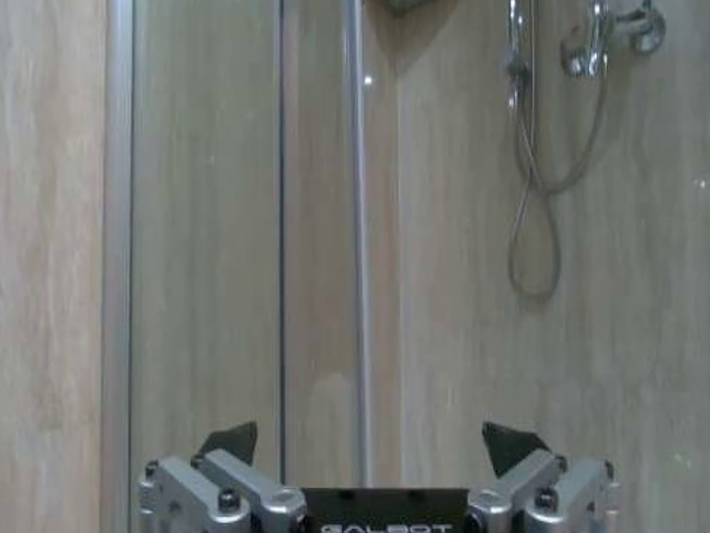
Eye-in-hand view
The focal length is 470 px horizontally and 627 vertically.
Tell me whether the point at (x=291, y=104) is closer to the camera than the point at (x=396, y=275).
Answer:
yes
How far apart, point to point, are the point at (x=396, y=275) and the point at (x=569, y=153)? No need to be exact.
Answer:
531 millimeters
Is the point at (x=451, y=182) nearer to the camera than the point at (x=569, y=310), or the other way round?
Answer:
the point at (x=569, y=310)
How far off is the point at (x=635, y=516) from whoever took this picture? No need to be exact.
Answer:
1023 millimeters
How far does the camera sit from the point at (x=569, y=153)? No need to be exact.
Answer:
1153 millimeters
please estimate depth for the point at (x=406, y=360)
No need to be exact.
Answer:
1402 millimeters
